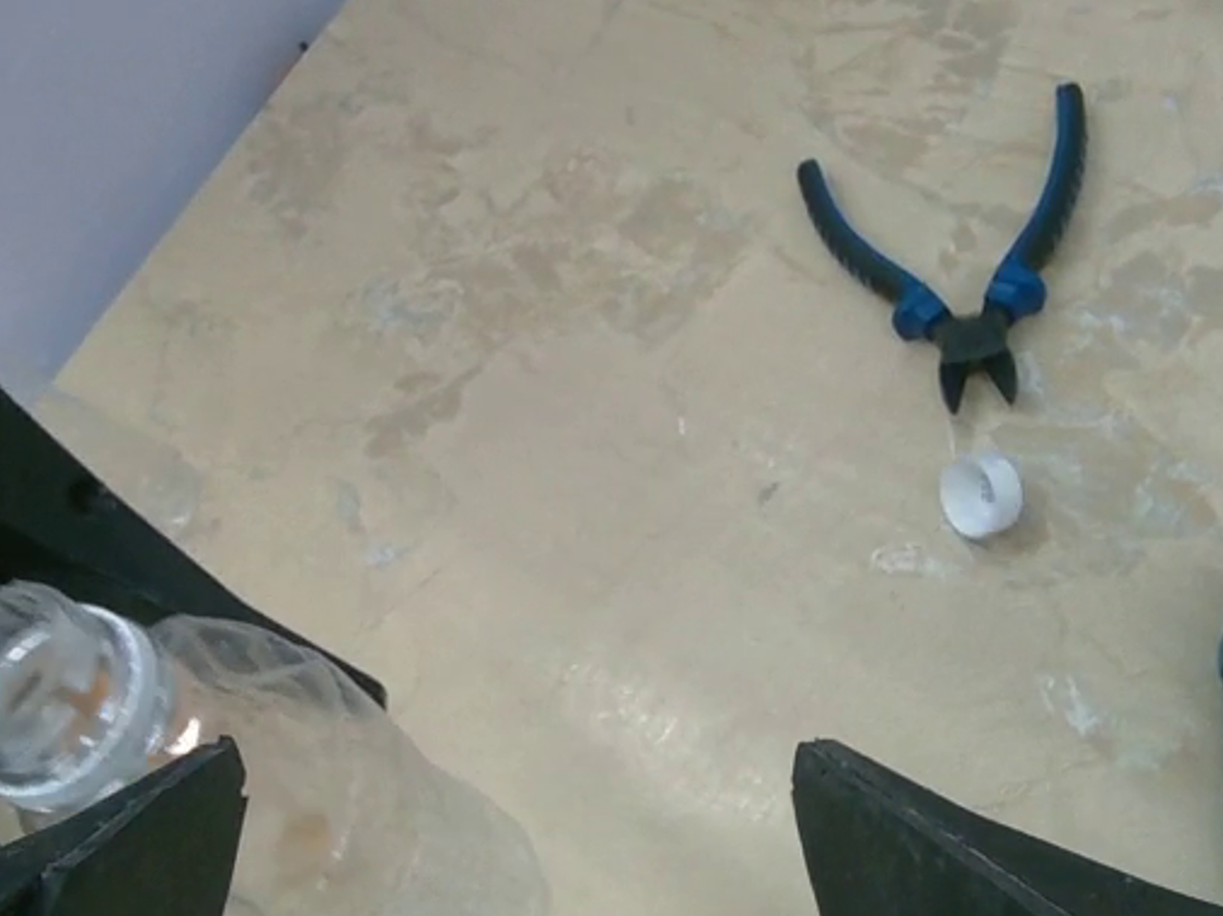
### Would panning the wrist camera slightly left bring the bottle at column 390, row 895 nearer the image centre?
yes

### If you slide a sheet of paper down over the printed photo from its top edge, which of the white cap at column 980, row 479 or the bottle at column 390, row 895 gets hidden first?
the white cap

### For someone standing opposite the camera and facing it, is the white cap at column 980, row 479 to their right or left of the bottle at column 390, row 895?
left

